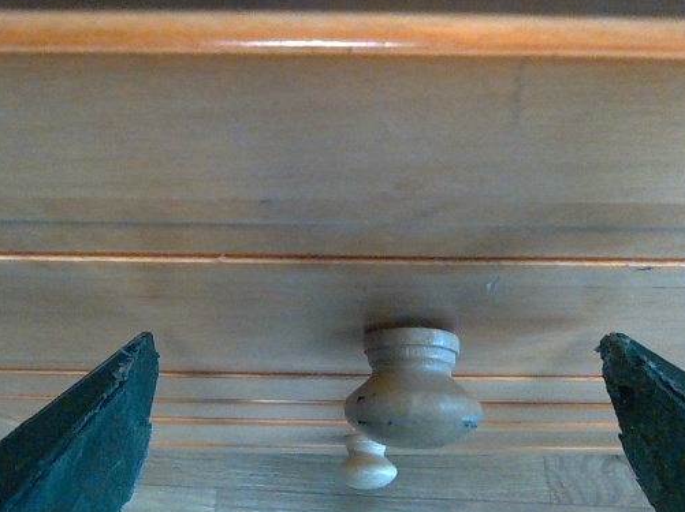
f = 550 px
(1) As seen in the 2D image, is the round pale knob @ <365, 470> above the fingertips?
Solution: no
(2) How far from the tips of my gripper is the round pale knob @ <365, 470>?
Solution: approx. 5.7 in
